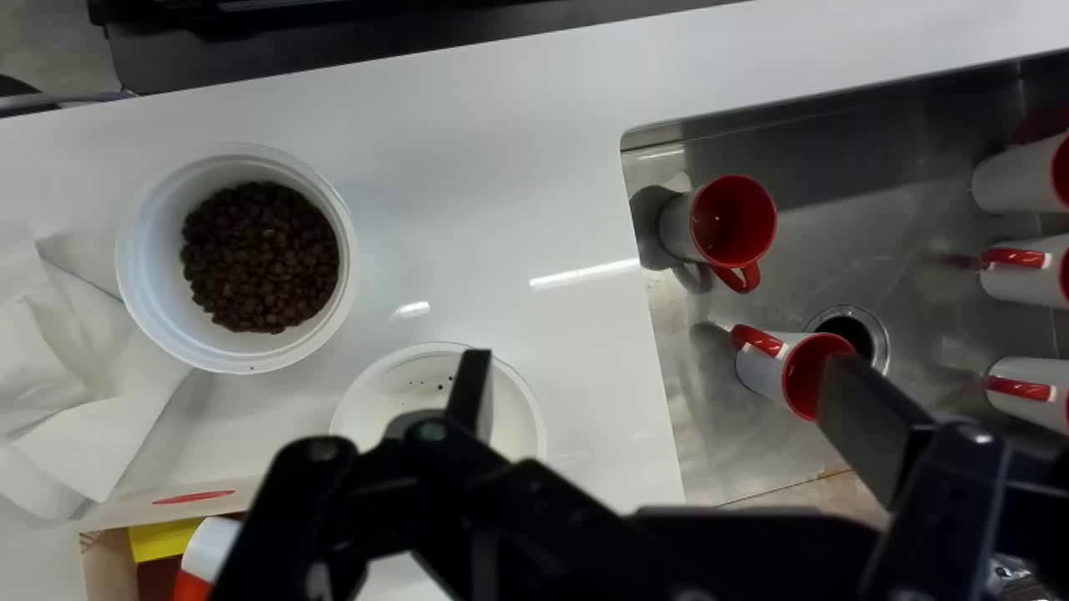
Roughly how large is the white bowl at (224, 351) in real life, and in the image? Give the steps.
Physical span ≈ 16.9 cm
Opposite edges: (144, 332), (335, 191)
Span in the image = sqrt((335 - 144)^2 + (332 - 191)^2) = 237 px
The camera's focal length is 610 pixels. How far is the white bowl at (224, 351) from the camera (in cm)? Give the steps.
Depth = focal length * physical span / span in the image = 610 * 16.9 / 237 = 43.5 cm
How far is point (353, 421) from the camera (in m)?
0.449
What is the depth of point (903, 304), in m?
0.682
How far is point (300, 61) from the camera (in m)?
0.492
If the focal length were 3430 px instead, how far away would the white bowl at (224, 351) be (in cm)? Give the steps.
Depth = focal length * physical span / span in the image = 3430 * 16.9 / 237 = 244.6 cm
